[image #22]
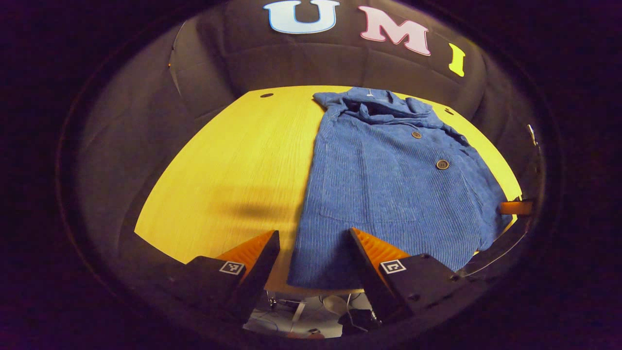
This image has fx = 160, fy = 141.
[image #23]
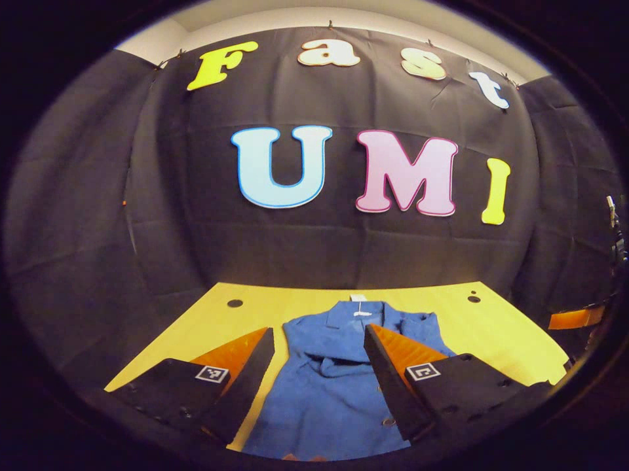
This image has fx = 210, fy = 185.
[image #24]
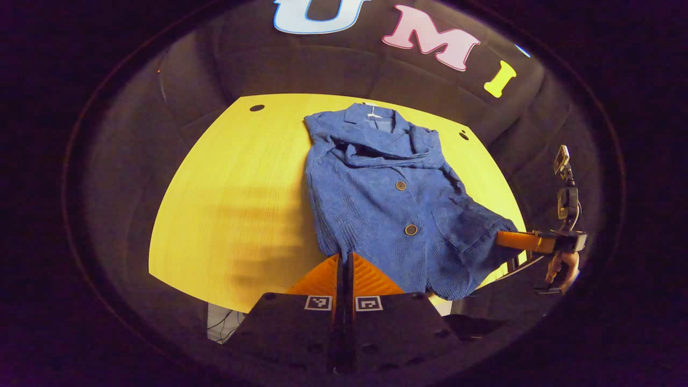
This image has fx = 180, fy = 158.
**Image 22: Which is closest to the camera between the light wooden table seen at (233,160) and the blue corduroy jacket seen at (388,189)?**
the blue corduroy jacket

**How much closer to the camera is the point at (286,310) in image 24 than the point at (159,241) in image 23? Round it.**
64 cm

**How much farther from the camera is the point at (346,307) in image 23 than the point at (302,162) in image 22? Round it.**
35 cm

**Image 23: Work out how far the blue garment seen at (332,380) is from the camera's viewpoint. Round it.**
~32 cm

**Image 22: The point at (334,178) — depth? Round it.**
~21 cm

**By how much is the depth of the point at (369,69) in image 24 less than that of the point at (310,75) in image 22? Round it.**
10 cm

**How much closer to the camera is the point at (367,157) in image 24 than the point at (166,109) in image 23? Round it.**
21 cm

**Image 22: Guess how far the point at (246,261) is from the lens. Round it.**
~8 cm

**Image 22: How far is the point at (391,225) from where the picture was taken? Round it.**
~15 cm

